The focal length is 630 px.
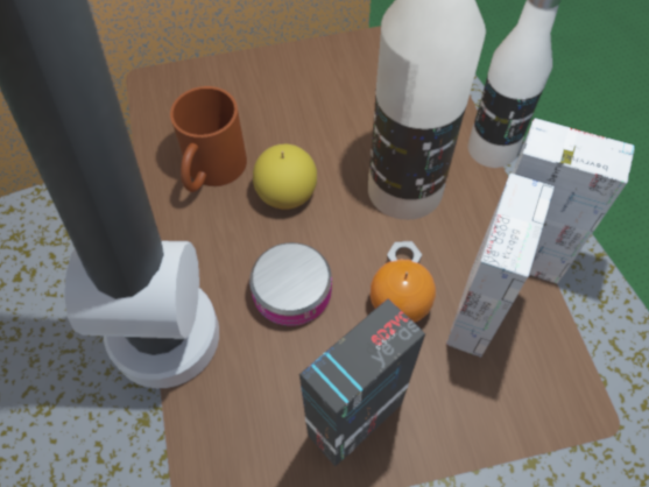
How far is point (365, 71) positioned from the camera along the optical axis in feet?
2.762

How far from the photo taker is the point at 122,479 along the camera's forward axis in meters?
0.579

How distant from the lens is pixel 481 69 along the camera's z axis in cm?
183.1

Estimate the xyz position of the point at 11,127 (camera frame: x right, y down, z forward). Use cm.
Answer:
(-51.1, -18.9, 103.2)

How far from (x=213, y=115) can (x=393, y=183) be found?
23.3cm

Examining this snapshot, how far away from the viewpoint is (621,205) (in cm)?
158.6

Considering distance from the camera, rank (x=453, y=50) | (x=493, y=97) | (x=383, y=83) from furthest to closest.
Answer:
(x=493, y=97) → (x=383, y=83) → (x=453, y=50)

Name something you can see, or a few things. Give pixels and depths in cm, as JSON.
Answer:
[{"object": "box", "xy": [577, 189], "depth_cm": 54.9}, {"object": "mug", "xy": [210, 150], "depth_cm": 69.3}, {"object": "bottle", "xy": [424, 82], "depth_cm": 54.0}, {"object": "can", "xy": [291, 283], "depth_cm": 64.2}]

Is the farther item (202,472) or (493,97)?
(493,97)

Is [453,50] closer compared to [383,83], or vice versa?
[453,50]

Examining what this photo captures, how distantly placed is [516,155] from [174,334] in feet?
1.538

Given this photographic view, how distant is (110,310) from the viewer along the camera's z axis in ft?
1.688

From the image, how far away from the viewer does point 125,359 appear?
602 millimetres

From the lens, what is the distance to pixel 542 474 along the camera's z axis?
22.71 inches

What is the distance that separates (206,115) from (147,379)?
31.9 cm

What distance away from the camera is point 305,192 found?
694mm

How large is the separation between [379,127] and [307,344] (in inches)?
9.07

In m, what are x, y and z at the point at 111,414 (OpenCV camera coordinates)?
(-0.209, 0.167, 0.610)
